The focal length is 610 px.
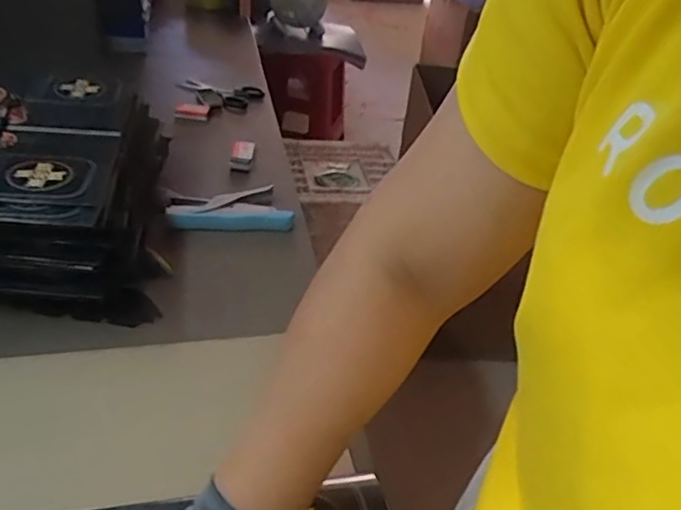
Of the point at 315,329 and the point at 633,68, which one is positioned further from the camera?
the point at 315,329

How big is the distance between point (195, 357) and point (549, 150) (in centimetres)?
40.1

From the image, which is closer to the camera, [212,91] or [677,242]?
[677,242]

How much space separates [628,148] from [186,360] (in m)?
0.454

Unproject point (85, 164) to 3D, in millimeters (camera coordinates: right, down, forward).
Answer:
(-243, -86, 583)

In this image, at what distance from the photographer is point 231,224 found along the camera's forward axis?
28.63 inches

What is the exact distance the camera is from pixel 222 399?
22.63 inches

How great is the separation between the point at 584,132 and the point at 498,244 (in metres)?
0.124

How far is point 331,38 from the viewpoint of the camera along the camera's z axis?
6.612ft

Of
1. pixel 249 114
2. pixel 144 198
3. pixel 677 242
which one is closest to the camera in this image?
pixel 677 242

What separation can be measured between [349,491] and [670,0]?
0.375 m

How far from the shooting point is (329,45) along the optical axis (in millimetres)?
2031

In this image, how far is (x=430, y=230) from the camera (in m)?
0.347

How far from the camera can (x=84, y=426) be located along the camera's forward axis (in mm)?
521

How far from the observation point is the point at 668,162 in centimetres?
19.0

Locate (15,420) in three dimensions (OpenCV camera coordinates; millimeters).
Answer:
(-267, 136, 502)

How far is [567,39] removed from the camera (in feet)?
0.794

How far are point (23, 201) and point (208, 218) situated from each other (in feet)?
0.753

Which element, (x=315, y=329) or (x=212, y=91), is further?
(x=212, y=91)

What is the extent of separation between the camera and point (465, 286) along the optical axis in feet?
1.179

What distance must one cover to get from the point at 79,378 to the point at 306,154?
0.964 m

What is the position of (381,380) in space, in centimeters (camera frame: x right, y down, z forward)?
(2.5, 7.6, 37.1)

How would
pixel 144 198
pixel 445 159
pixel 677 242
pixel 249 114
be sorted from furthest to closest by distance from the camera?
pixel 249 114
pixel 144 198
pixel 445 159
pixel 677 242
